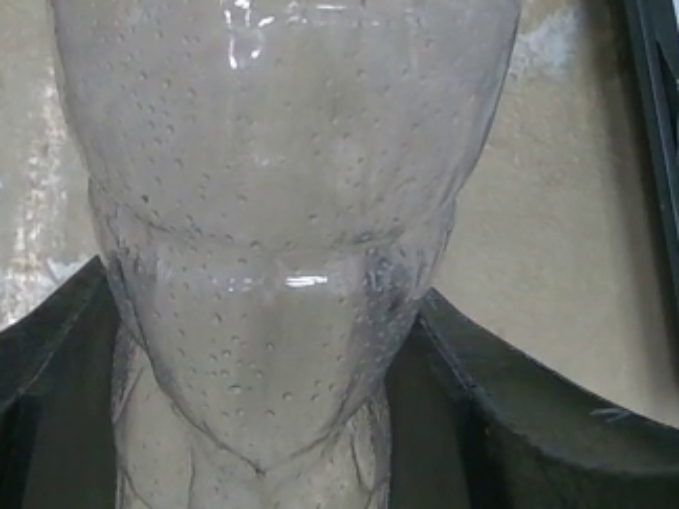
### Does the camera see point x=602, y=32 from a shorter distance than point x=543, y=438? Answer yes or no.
No

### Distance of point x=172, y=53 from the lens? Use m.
0.078 meters or so.

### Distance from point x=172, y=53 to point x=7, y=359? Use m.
It comes to 0.041 meters.

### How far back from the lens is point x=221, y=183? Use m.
It's about 0.082 meters away.

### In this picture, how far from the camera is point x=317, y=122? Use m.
0.080 meters from the camera.

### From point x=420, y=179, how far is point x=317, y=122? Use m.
Around 0.013 meters, point to point.

